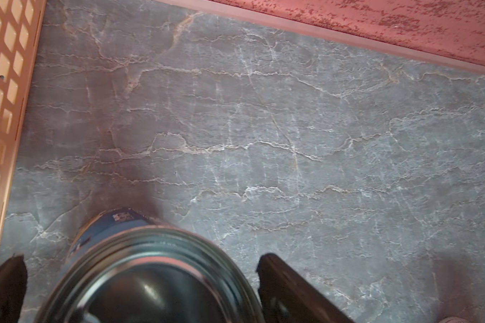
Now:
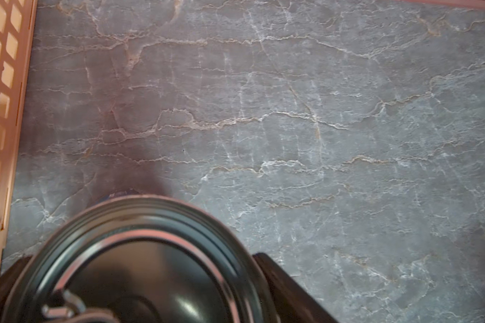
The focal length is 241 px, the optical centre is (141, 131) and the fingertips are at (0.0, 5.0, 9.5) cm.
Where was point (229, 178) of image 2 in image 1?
[216, 201]
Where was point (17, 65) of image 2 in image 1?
[21, 81]
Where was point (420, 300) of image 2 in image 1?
[376, 318]
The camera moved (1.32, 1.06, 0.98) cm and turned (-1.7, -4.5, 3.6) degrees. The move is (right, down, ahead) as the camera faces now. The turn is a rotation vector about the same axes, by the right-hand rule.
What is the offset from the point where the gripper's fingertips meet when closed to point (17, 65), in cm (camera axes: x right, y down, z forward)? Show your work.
Match in image 1: (21, 81)
Lens distortion: small
Without the rotation = (21, 81) rotated by (1.7, 4.5, -3.6) degrees = (40, 82)
Shift in x = 40 - 17 = 23 px
Pixels from centre = 40 - 141 = -101 px
Depth = (focal length * move right - pixels from centre * move ahead) / shift = (241 * 1.32 - (-101) * 0.98) / 23 = (318.12 - (-98.98)) / 23 = 417.1 / 23 = 18.1 cm
Right of the camera ~ -9.3 cm
Down from the camera ~ -4.6 cm
Offset = (right, down, depth) - fingertips = (-9.3, -4.6, 18.1) - (0.0, 5.0, 9.5) = (-9.3, -9.6, 8.6) cm
Between the fingers? no
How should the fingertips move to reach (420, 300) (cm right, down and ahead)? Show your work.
Match in image 1: (376, 318)
Lens distortion: small
Without the rotation = (376, 318) rotated by (1.7, 4.5, -3.6) degrees = (422, 306)
Shift in y = 306 - 300 = 6 px, too small to triangulate
Estimated depth ~ 19.0 cm
Right of the camera ~ 22.2 cm
Down from the camera ~ 12.6 cm
Offset = (right, down, depth) - fingertips = (22.2, 12.6, 19.0) - (0.0, 5.0, 9.5) = (22.2, 7.6, 9.5) cm
Between the fingers? no
